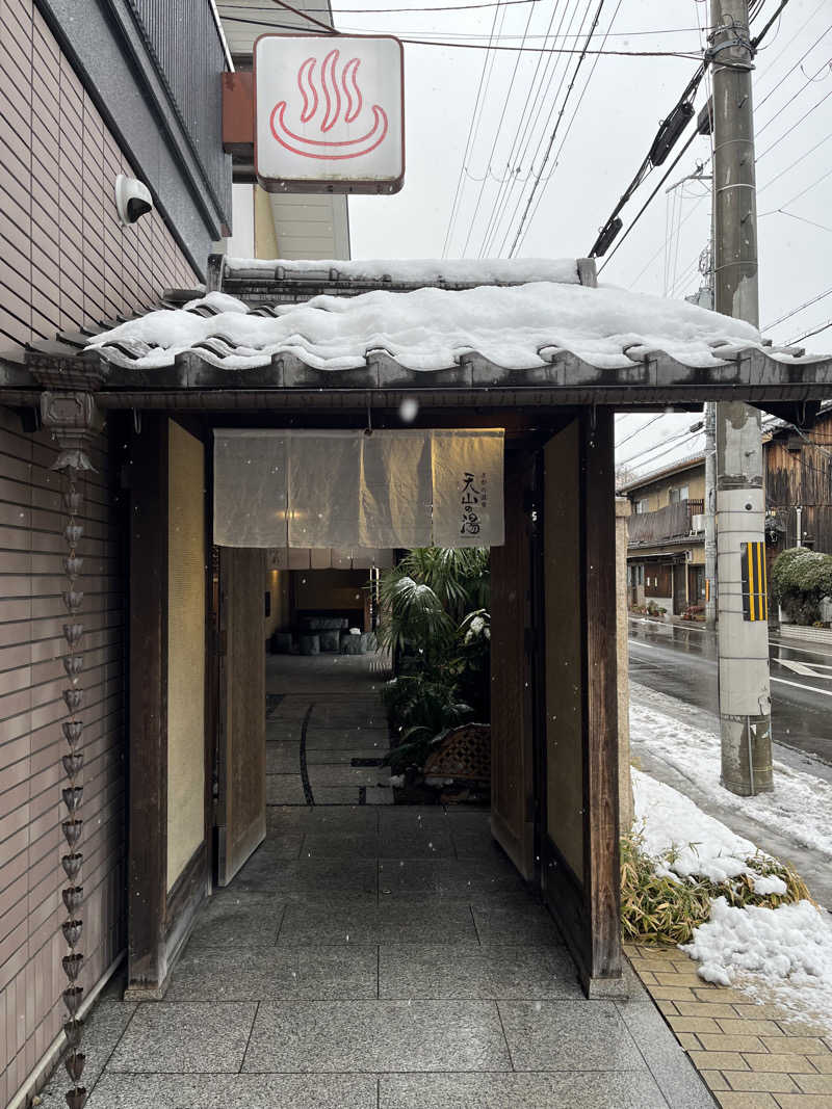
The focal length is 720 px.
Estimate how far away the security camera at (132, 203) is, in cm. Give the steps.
Opposite edges: (125, 173), (125, 226)
True span ≈ 34.7 cm
Apparent span = 226 − 173 = 53 px
Depth = focal length × true span ÷ apparent span = 720 × 34.7 ÷ 53 = 471.4 cm
